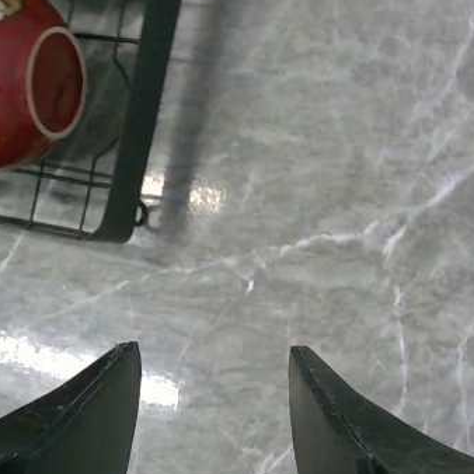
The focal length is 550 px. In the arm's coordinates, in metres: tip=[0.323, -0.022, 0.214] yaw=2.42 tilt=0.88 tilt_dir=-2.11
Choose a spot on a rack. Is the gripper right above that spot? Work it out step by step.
Rack: at (118, 0)
Spot straight below the gripper: (296, 313)
Offset right in the picture ≈ -0.117 m
Offset up in the picture ≈ 0.207 m
Picture right, in the arm's axes = (cos(yaw), sin(yaw)) = (cos(2.42), sin(2.42)) = (-0.751, 0.661)
Picture up, in the arm's axes = (-sin(yaw), cos(yaw)) = (-0.661, -0.751)
Move = offset right · picture right + offset up · picture up = -0.117 · (-0.751, 0.661) + 0.207 · (-0.661, -0.751) = (-0.049, -0.233) m
Goal = tip + move = (0.323, -0.022) + (-0.049, -0.233) = (0.274, -0.255) m
Length of the move = √((-0.049)² + (-0.233)²) = 0.238 m
Lined up (within 0.02 m)? 0.238 ≥ 0.02, so no
